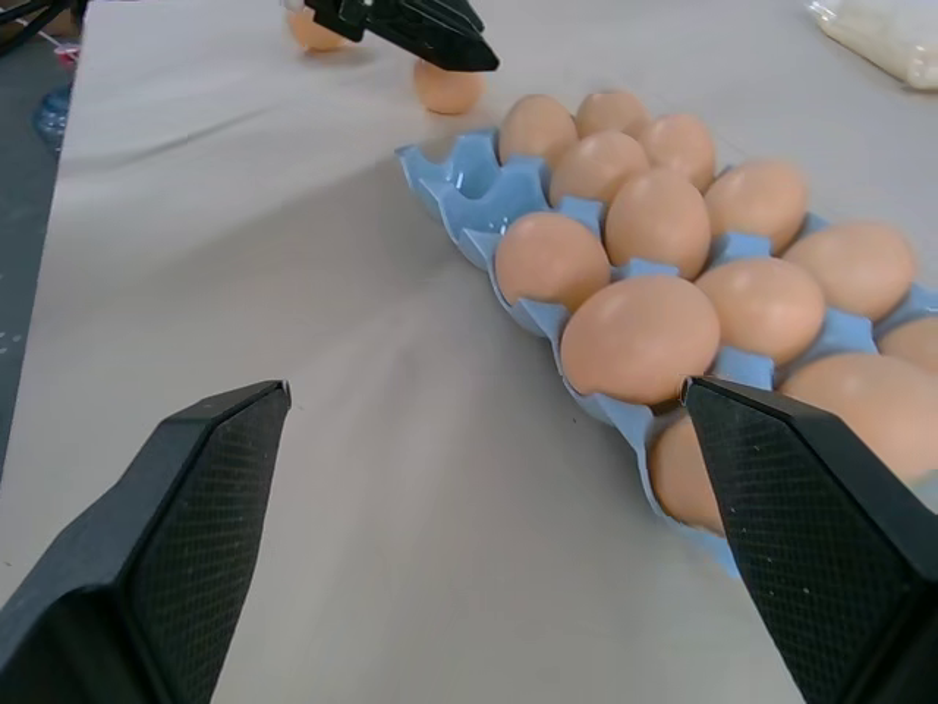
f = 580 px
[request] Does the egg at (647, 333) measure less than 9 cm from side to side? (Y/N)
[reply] Y.
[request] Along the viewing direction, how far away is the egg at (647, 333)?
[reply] 18.4 cm or so.
